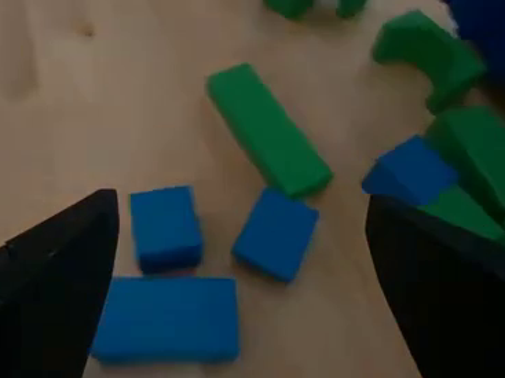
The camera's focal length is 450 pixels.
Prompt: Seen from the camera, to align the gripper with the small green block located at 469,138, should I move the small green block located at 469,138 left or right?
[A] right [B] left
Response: B

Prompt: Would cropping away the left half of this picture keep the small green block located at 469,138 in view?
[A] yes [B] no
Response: A

